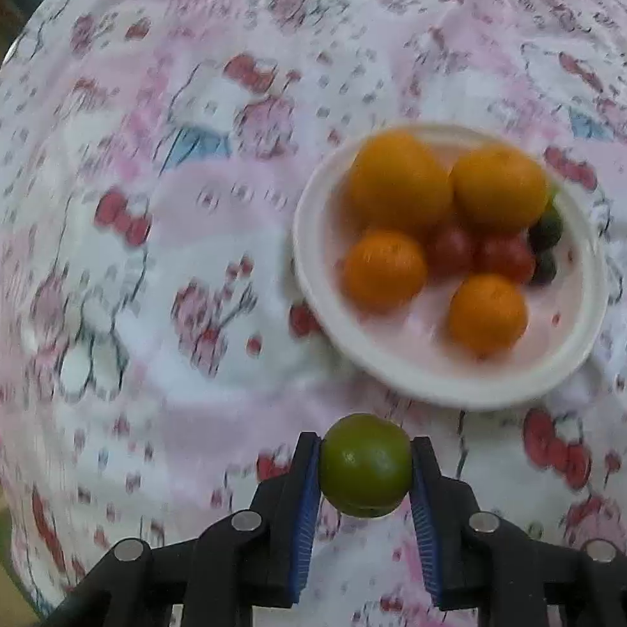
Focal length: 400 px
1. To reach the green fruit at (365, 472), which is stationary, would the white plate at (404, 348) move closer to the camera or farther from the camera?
closer
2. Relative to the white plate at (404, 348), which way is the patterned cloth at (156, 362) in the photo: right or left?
left
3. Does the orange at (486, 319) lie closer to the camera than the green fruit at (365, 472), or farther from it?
farther
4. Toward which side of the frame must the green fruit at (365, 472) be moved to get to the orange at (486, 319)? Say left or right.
right
